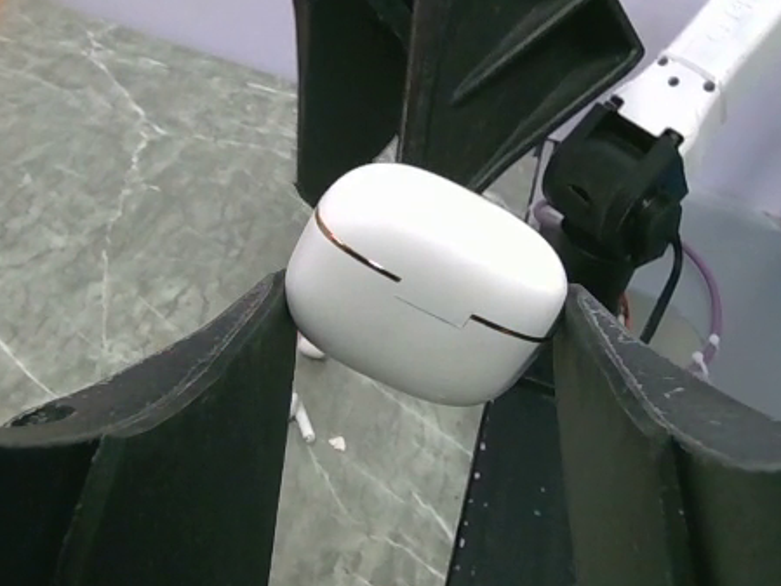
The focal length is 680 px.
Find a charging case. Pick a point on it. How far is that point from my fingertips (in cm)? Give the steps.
Where the fingertips would meet: at (433, 297), depth ~ 14.9 cm
Charging case: at (418, 282), depth ~ 12.4 cm
Ahead = object depth - fingertip depth = 12.4 - 14.9 = -2.5 cm
Right of the fingertips ~ -0.2 cm
Down from the fingertips ~ -0.6 cm
Total distance = sqrt(ahead**2 + right**2 + down**2) = sqrt((-2.5)**2 + (-0.2)**2 + (-0.6)**2) = 2.6 cm
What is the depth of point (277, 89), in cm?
70.5
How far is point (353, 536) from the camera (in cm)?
32.2
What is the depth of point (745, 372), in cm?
50.2
